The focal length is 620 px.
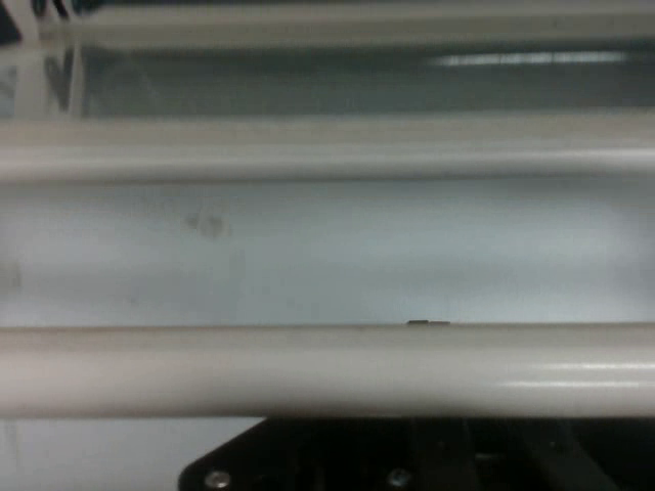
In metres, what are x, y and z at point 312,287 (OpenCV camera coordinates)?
(-0.008, 0.022, 0.311)

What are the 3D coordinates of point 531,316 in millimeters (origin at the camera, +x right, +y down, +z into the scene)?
(99, 35, 302)

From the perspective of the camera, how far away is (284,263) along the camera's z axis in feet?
1.034

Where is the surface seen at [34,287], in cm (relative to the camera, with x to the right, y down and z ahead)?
(-14.7, 2.2, 31.3)

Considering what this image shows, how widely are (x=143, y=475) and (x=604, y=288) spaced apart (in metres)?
0.231

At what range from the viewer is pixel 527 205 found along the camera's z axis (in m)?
0.321

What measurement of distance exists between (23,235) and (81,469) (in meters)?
0.125

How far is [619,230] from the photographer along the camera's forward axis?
31.4 centimetres

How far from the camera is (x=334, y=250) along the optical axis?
0.317 metres

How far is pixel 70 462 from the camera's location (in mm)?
271

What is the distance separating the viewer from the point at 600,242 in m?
0.312

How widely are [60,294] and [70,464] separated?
8.5 centimetres

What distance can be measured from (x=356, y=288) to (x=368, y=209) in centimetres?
4.4

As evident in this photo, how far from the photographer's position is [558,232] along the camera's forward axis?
31.5 cm

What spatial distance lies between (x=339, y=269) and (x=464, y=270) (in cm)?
6.3

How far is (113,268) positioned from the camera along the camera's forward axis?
1.037 feet

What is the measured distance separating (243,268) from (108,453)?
0.104 m

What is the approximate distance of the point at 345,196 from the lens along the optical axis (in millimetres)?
328
